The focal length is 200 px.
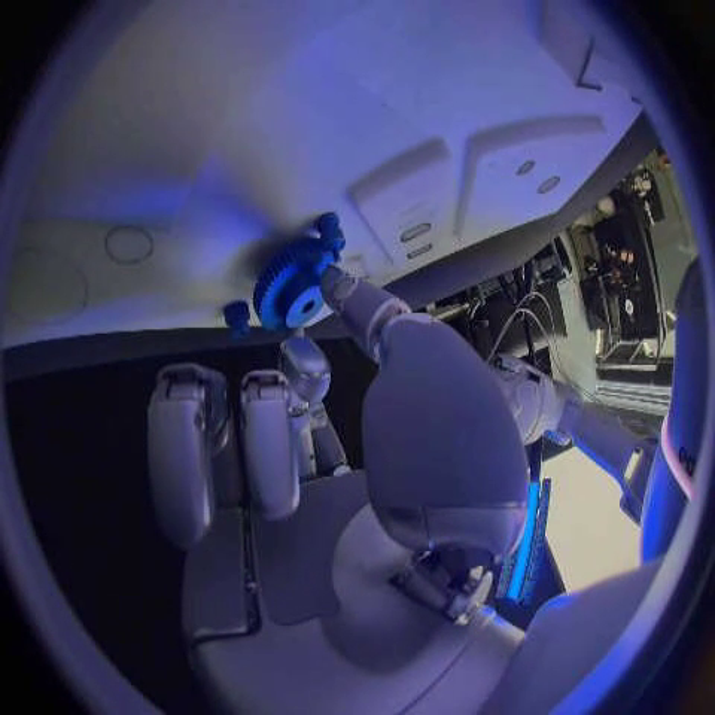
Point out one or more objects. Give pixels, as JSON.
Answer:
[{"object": "gear", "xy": [294, 285]}, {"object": "board", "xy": [298, 121]}]

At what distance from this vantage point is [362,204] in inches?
3.59

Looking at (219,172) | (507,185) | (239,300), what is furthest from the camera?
(239,300)

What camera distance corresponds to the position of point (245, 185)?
6.2cm

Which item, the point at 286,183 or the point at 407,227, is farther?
the point at 407,227

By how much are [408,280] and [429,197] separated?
180mm

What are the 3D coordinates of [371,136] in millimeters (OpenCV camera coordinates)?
(8, -71, 61)

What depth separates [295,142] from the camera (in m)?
0.05

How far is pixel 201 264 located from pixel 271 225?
44 mm

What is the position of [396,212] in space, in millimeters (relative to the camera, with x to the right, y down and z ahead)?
(26, -68, 104)

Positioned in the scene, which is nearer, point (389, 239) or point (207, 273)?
point (207, 273)

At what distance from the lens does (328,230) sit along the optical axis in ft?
0.33

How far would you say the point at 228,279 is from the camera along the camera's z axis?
115 mm

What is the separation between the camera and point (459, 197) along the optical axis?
0.11m

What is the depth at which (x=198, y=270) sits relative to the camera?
0.09m

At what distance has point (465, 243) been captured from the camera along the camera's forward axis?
0.620 ft

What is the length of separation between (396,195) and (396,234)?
3.9cm

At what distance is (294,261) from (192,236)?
0.06 metres
